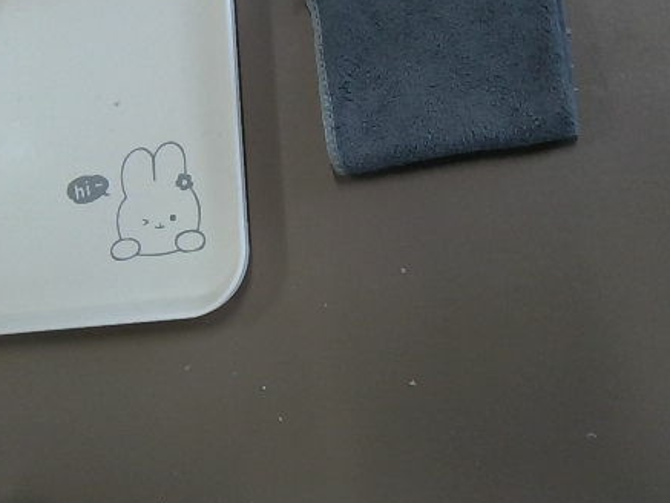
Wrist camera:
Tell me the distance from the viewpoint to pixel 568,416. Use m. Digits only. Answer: 0.324
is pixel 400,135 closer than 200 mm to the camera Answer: No
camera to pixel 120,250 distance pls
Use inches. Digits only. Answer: 16.2
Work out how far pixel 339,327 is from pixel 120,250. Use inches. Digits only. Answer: 5.4
